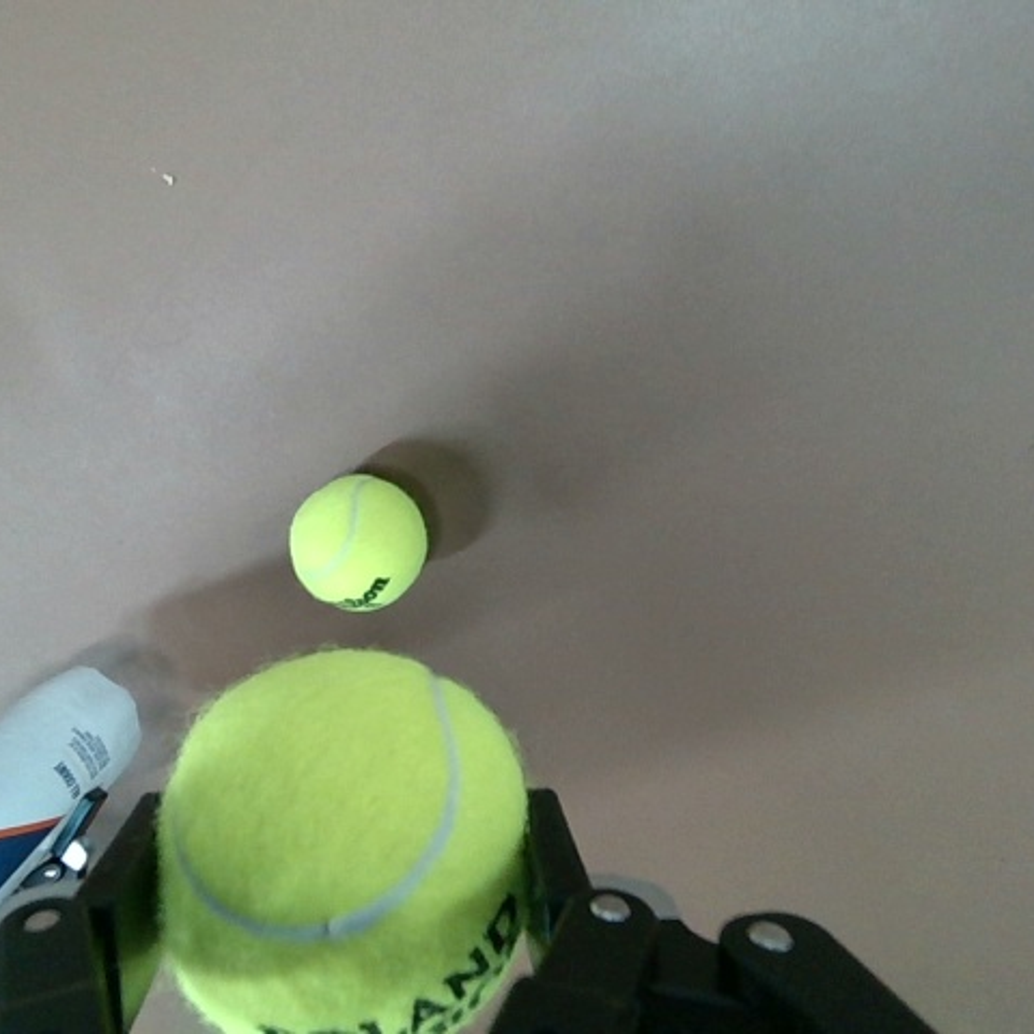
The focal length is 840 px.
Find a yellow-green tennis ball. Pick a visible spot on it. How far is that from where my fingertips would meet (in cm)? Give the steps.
Where the fingertips would meet: at (348, 823), depth: about 16.4 cm
Yellow-green tennis ball: at (343, 813), depth: about 12.1 cm
Forward = object depth - fingertip depth = 12.1 - 16.4 = -4.3 cm
Right of the fingertips: about 0.2 cm
Down from the fingertips: about -1.7 cm
Distance = sqrt(forward^2 + right^2 + down^2) = sqrt((-4.3)^2 + 0.2^2 + (-1.7)^2) = 4.6 cm
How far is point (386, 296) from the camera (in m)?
0.395
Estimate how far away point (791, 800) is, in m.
0.441
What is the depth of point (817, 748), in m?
0.424
